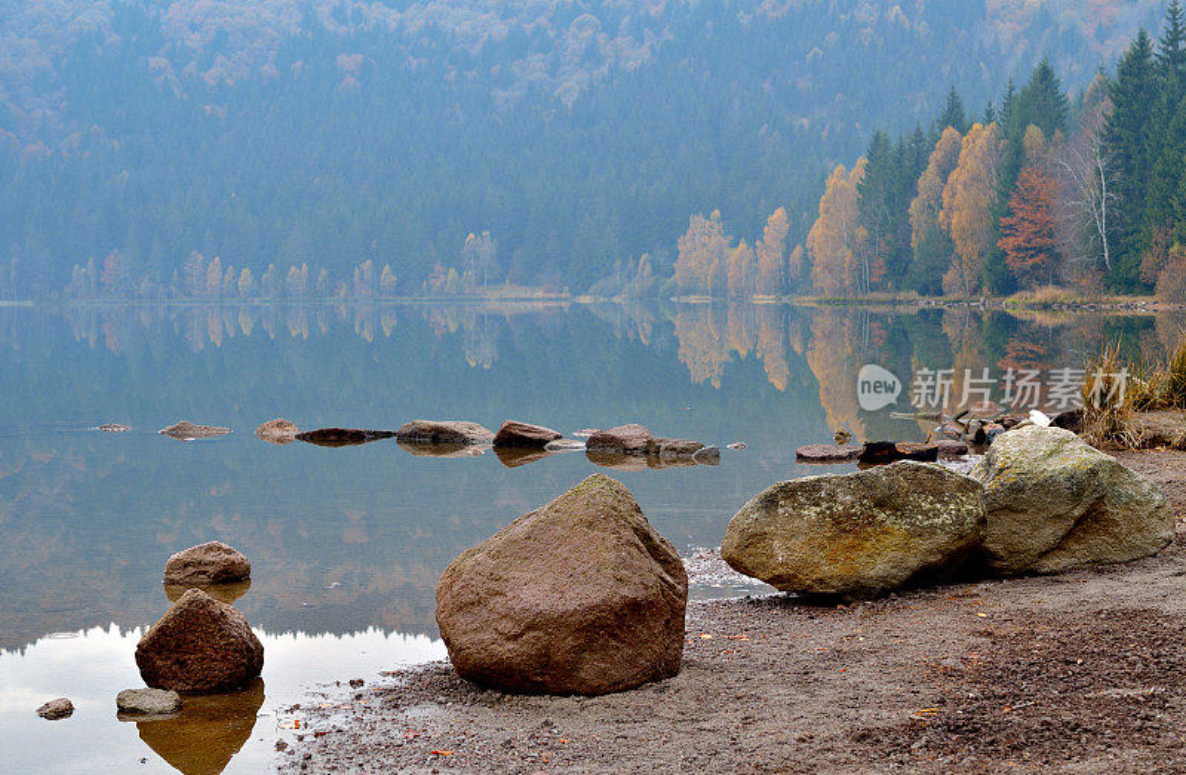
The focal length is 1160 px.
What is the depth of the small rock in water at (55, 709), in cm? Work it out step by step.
Edge pixels: (37, 715), (73, 704)
Actual span ~ 24.9 cm
Span in pixels = sqrt((73 - 37)**2 + (715 - 704)**2) = 38 px
Depth = focal length * actual span / span in pixels = 1160 * 24.9 / 38 = 760.1 cm
